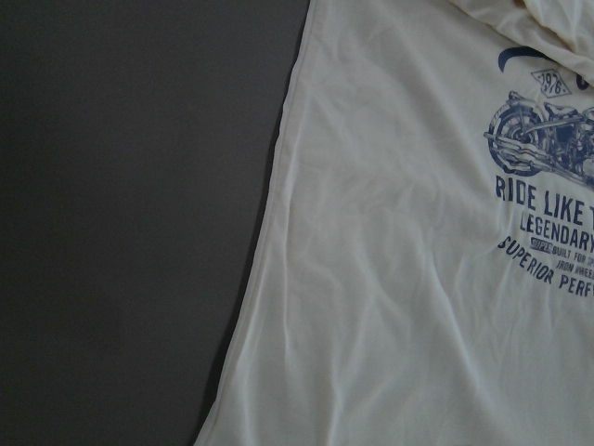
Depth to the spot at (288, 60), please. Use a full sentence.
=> Looking through the camera, the spot at (288, 60) is about 24.1 centimeters away.
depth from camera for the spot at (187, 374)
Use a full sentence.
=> The spot at (187, 374) appears at a camera distance of 21.5 centimeters.
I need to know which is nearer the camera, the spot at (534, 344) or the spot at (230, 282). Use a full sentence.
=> Between the spot at (230, 282) and the spot at (534, 344), the nearer to the camera turns out to be the spot at (230, 282).
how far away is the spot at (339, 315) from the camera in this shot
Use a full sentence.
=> The picture puts the spot at (339, 315) at a depth of 23.8 centimeters.
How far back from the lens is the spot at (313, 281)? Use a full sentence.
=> The spot at (313, 281) is at a depth of 23.7 centimeters.
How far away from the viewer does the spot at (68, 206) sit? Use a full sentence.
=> In this image, the depth of the spot at (68, 206) is roughly 20.2 centimeters.
